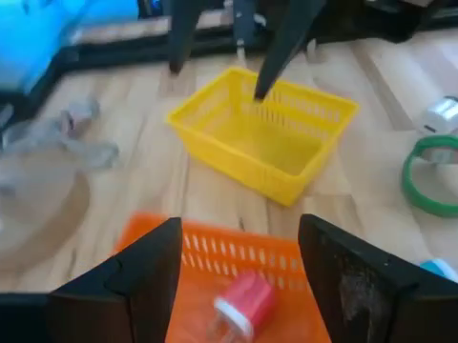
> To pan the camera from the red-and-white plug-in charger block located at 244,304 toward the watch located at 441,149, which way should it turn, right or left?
Right.
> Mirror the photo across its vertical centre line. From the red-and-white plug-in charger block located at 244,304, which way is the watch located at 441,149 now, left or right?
Left.
